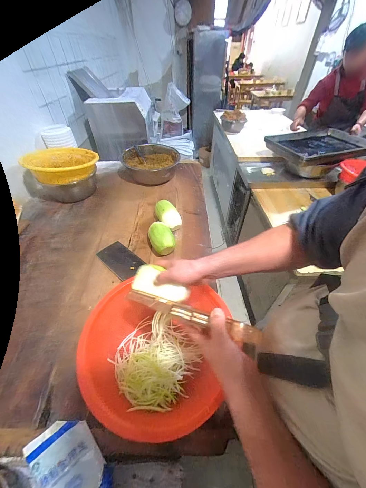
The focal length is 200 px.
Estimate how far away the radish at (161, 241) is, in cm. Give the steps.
Edges: (160, 221), (160, 256)
Actual size ≈ 12.9 cm
Apparent size = 256 − 221 = 35 px
Depth = focal length × actual size / apparent size = 200 × 12.9 / 35 = 73.7 cm
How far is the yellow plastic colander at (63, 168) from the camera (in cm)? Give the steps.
Edges: (18, 160), (98, 160)
Actual size ≈ 38.0 cm
Apparent size = 98 − 18 = 80 px
Depth = focal length × actual size / apparent size = 200 × 38.0 / 80 = 95.0 cm
